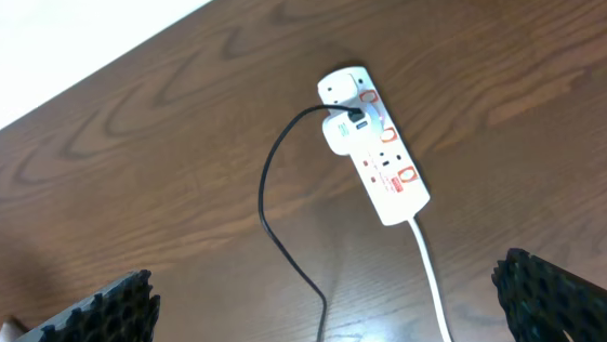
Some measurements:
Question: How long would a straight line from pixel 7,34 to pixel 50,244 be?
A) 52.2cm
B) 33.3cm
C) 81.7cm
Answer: B) 33.3cm

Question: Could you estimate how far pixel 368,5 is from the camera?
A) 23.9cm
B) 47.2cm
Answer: B) 47.2cm

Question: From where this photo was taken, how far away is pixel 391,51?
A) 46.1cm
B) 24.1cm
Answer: A) 46.1cm

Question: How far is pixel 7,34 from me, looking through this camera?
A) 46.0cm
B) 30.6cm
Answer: A) 46.0cm

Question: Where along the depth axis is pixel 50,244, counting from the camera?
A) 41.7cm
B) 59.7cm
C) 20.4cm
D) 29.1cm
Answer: B) 59.7cm

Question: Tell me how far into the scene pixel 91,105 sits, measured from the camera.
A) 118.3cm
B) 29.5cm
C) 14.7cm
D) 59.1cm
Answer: D) 59.1cm

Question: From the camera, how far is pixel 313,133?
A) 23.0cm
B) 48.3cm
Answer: B) 48.3cm

